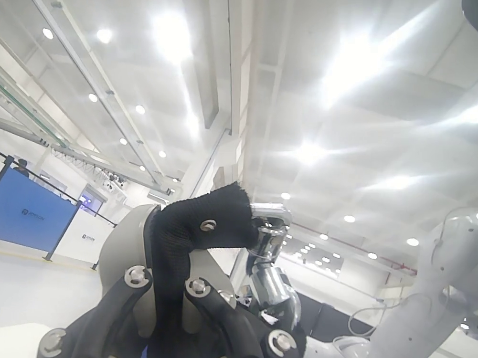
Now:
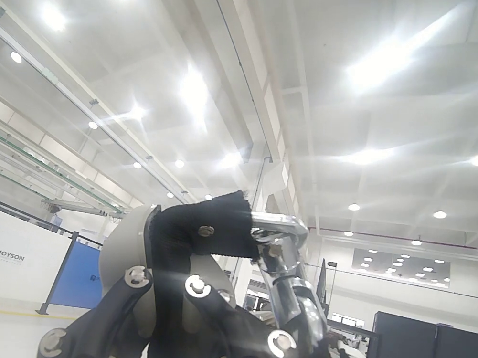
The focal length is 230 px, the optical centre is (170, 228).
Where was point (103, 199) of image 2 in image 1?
[47, 127]
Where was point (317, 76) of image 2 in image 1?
[294, 61]
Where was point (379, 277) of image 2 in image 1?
[287, 258]
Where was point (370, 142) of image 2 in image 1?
[318, 139]
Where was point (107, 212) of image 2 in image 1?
[49, 142]
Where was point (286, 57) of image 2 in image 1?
[273, 30]
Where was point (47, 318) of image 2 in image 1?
out of view
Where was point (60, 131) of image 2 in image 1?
[6, 30]
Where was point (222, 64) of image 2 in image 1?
[210, 13]
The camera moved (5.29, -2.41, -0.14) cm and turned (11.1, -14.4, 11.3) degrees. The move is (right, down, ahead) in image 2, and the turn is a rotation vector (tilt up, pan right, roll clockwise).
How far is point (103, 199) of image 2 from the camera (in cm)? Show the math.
Match in image 1: (47, 127)
Lens distortion: small
With the camera's turn undone = (47, 127) rotated by (-11.1, 14.4, -11.3) degrees = (107, 200)
Disparity in x = 107 - 103 = 4 px, too small to triangulate
Depth ≈ 860.6 cm
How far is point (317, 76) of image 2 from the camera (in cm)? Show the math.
Match in image 1: (294, 61)
Lens distortion: too large to triangulate
Depth ≈ 593.1 cm
